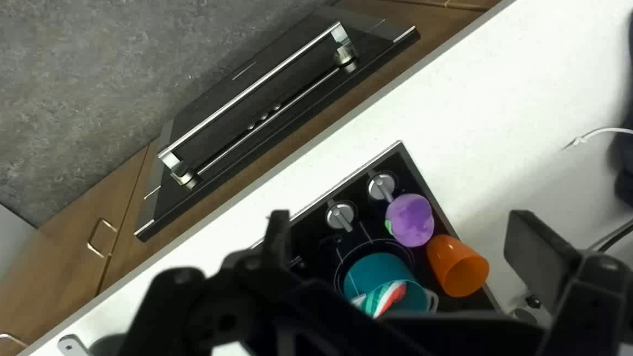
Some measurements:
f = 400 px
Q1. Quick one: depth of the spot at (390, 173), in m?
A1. 0.572 meters

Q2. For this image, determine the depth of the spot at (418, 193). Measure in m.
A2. 0.593 meters

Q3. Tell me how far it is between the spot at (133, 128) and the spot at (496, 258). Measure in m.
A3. 1.155 meters

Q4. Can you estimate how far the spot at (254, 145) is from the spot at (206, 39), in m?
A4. 0.707 meters

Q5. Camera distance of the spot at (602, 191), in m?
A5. 0.716 meters

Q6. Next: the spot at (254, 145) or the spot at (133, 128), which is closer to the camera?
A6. the spot at (254, 145)

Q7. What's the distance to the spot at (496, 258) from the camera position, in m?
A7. 0.727 meters

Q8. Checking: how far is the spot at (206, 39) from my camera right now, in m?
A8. 1.237 meters

